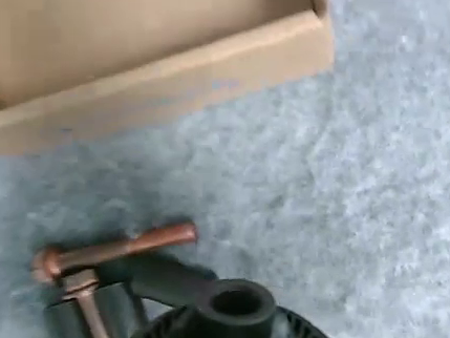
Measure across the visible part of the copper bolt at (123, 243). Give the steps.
Actual size ~ 7.5 cm
Edge pixels: (32, 269), (193, 224)
Apparent size = sqrt((193 - 32)**2 + (269 - 224)**2) = 167 px
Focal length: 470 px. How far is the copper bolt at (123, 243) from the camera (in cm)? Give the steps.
Distance = focal length * actual size / apparent size = 470 * 7.5 / 167 = 21.1 cm
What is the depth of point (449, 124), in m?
0.174
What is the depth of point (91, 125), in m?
0.188
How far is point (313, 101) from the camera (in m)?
0.185
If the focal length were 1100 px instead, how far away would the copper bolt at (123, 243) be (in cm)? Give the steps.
Distance = focal length * actual size / apparent size = 1100 * 7.5 / 167 = 49.4 cm
